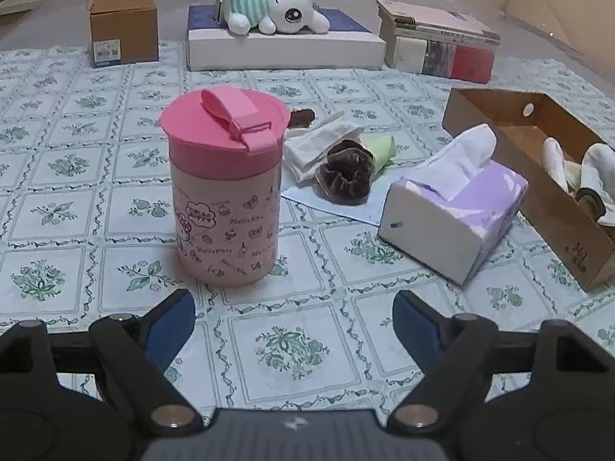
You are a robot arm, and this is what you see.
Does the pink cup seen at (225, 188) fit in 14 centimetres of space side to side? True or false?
True
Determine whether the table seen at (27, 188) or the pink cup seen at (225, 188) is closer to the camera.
pink cup
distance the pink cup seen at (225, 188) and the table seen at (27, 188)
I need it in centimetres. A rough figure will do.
27
